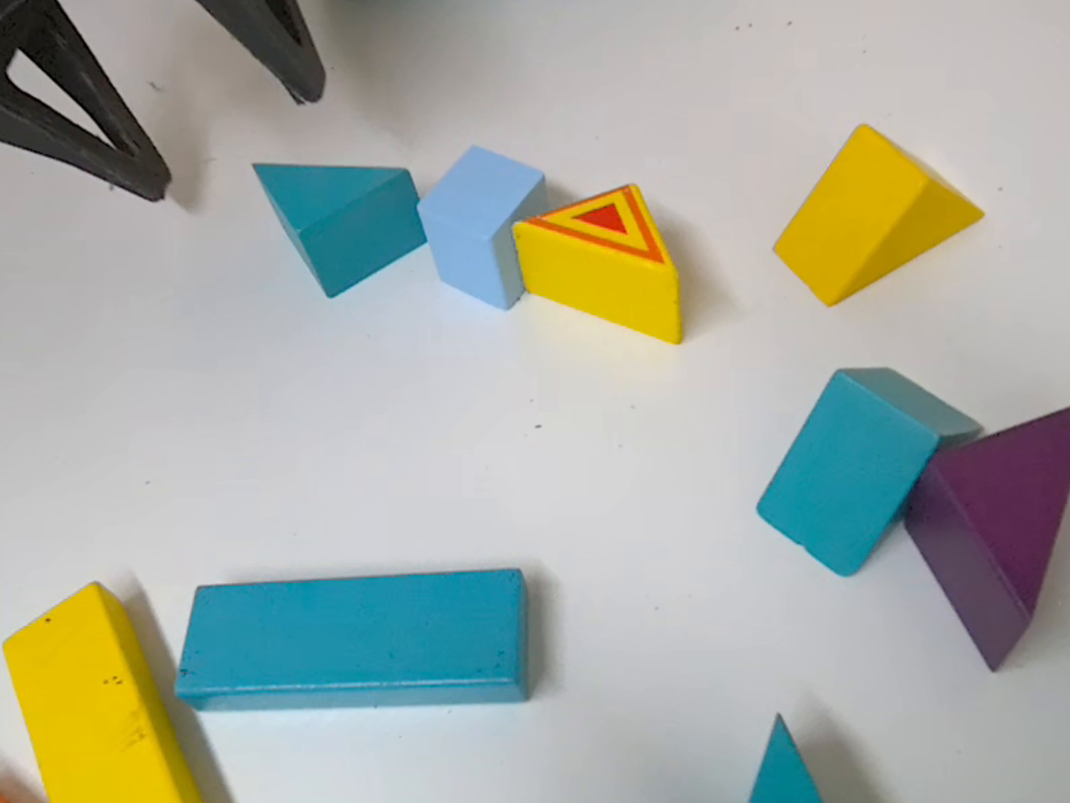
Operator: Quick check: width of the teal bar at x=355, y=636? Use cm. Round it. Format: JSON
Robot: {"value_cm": 3}
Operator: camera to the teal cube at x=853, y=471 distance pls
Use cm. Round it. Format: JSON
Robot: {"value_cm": 22}
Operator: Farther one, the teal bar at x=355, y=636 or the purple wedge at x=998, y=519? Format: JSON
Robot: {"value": "teal bar"}
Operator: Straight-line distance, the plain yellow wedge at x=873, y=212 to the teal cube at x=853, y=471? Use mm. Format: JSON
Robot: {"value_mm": 82}
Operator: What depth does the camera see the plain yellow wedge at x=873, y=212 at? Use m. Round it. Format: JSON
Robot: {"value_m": 0.26}
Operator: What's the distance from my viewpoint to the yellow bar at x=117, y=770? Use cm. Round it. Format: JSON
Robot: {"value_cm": 23}
